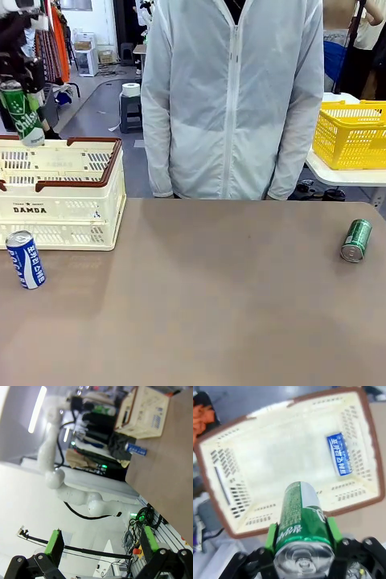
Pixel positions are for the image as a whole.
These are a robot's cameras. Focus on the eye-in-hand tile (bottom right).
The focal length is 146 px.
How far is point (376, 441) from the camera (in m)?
0.260
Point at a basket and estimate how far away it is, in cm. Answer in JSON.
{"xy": [222, 477], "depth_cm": 34.9}
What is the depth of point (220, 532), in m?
1.525
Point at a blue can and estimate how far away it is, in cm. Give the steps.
Location: (340, 455)
Edges: (334, 434), (345, 475)
Size in the image = sqrt((345 - 334)**2 + (475 - 434)**2) = 42 px
Actual size ~ 12.9 cm
Distance from the camera = focal length * actual size / size in the image = 146 * 12.9 / 42 = 44.8 cm
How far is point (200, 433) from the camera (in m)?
0.905
